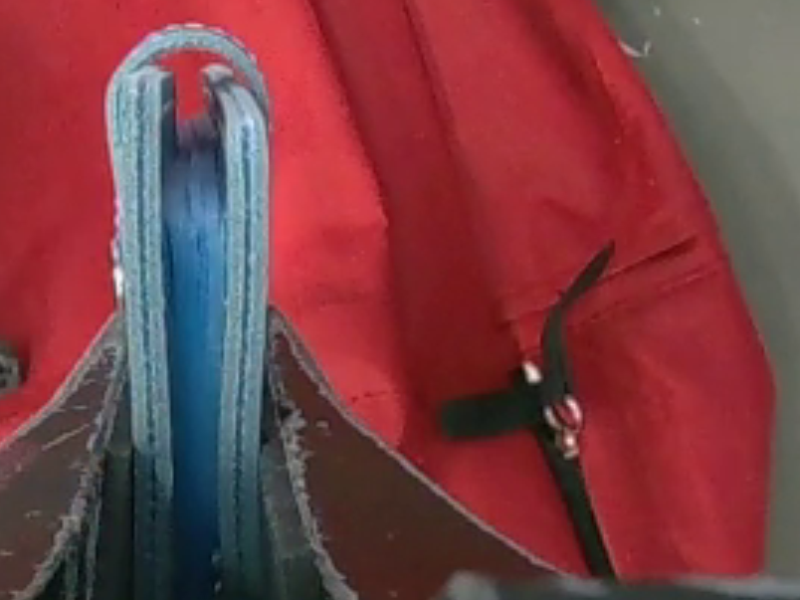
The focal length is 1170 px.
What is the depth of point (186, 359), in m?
0.108
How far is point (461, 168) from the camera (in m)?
0.314
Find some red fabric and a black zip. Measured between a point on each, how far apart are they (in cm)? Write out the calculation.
Red fabric: pixel (467, 129), depth ≈ 31.7 cm
Black zip: pixel (541, 404), depth ≈ 29.3 cm
Offset in the image plane ≈ 7.1 cm
Depth offset = 31.7 − 29.3 = 2.4 cm
Distance = √(offset in the image plane² + depth offset²) = √(7.1² + 2.4²) = 7.5 cm
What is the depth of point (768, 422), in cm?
29.0
